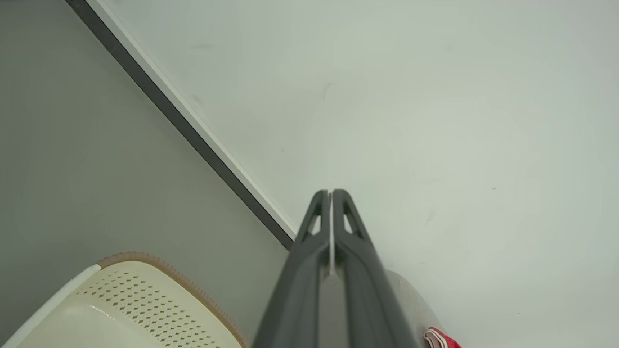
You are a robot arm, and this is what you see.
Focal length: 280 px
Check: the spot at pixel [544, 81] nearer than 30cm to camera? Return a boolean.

false

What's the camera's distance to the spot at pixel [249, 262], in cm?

Its depth is about 72.5cm.

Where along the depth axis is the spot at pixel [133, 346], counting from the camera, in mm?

Looks like 434mm.

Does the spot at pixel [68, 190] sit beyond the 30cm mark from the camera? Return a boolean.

true

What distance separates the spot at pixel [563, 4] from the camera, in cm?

42.8cm.

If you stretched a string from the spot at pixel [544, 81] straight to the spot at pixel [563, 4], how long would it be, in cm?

roughly 13.3cm

